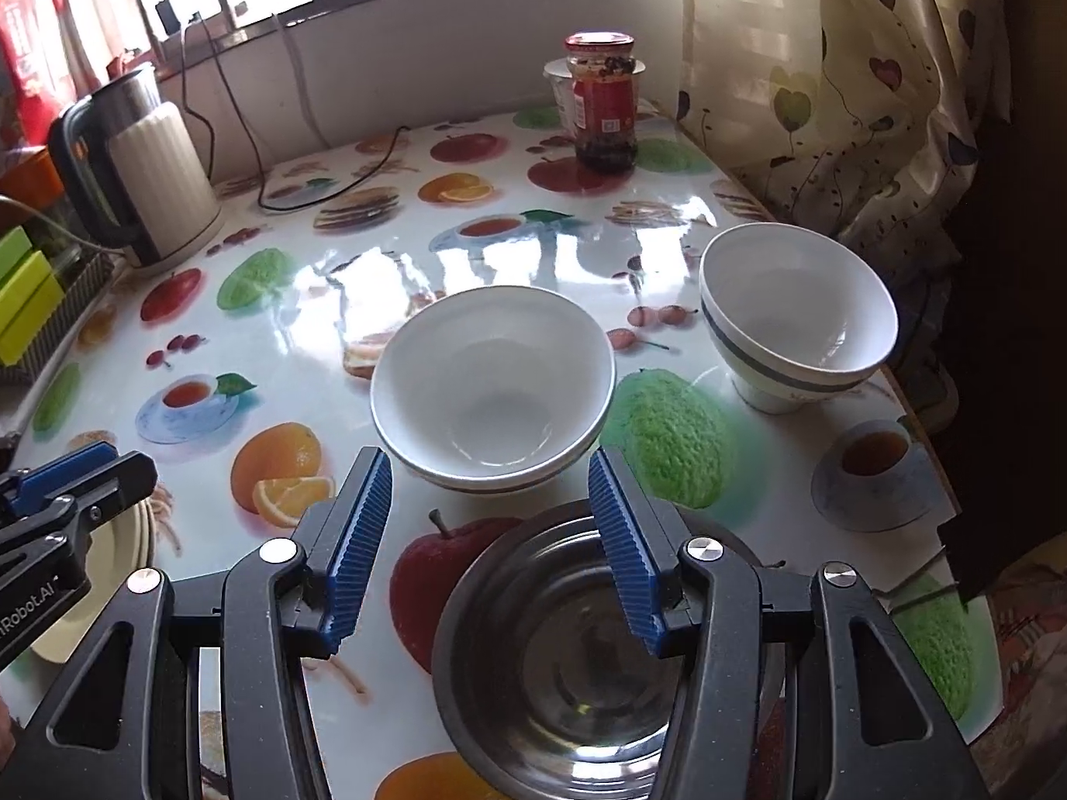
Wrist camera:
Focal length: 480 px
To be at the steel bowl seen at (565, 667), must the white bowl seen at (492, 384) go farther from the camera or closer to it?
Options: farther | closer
closer
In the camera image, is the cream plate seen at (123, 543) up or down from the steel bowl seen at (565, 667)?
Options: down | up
up
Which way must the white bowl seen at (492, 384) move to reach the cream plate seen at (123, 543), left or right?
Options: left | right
left
